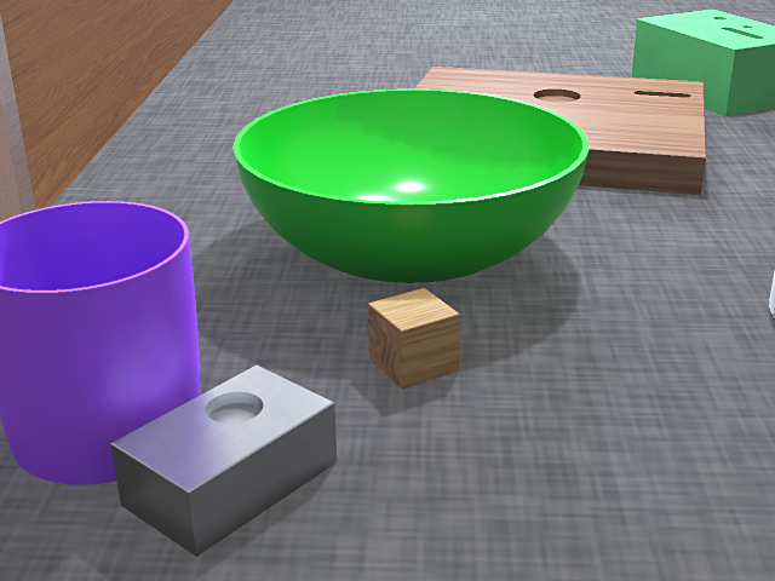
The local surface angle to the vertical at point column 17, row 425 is 4 degrees.
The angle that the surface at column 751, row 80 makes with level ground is 90 degrees.
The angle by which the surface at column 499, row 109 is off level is 82 degrees.
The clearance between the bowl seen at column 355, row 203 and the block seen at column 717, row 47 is 0.24 metres.
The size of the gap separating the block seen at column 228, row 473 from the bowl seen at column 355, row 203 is 0.09 metres.
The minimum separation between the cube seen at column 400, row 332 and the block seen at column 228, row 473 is 0.05 metres.
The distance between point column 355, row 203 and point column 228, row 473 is 0.15 metres.
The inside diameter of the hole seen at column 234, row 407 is 0.02 metres.
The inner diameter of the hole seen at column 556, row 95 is 0.03 metres.
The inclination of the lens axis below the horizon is 27 degrees.
